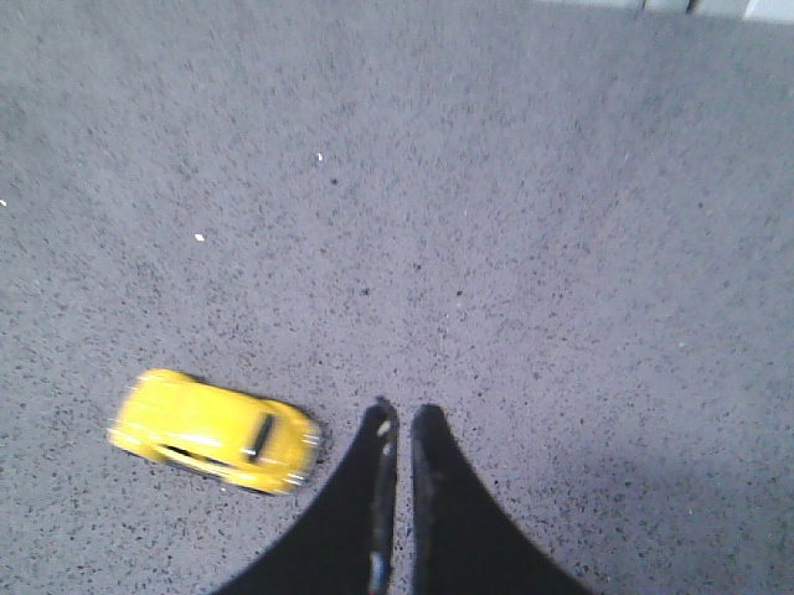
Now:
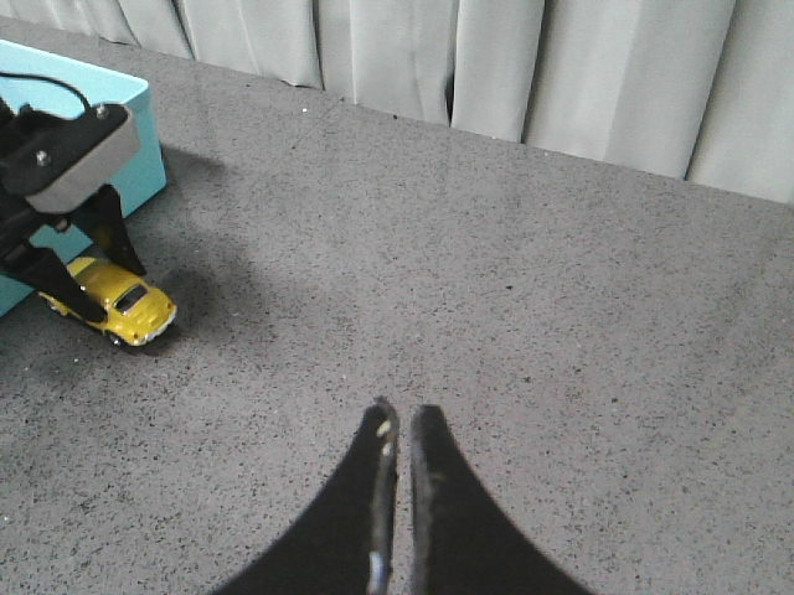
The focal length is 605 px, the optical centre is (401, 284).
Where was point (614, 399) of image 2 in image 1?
[459, 292]
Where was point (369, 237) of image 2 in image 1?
[158, 152]
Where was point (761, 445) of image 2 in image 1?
[606, 307]
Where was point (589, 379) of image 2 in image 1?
[431, 275]
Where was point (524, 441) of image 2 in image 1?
[369, 364]
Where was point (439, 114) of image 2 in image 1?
out of view
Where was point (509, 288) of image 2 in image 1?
[333, 184]
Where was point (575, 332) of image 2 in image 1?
[411, 223]
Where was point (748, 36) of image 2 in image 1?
out of view
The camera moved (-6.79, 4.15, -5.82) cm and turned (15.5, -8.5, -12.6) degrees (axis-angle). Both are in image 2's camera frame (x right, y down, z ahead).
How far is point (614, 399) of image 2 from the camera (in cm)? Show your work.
Same point in image 1: (459, 292)
Lens distortion: small
With the camera's turn undone = (459, 292) rotated by (-15.5, 8.5, 12.6) degrees = (534, 486)
Shift in y = 486 - 399 = 87 px
Pixels from centre = 486 - 284 = 202 px
Depth = (focal length * move down - pixels from centre * move ahead) / shift = (605 * 4.15 - 202 * (-5.82)) / 87 = (2510.75 - (-1175.64)) / 87 = 3686.39 / 87 = 42.4 cm
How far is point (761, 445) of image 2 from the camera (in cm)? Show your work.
Same point in image 1: (606, 307)
Lens distortion: small
With the camera's turn undone = (606, 307) rotated by (-15.5, 8.5, 12.6) degrees = (698, 545)
Shift in y = 545 - 445 = 100 px
Pixels from centre = 545 - 284 = 261 px
Depth = (focal length * move down - pixels from centre * move ahead) / shift = (605 * 4.15 - 261 * (-5.82)) / 100 = (2510.75 - (-1519.02)) / 100 = 4029.77 / 100 = 40.3 cm
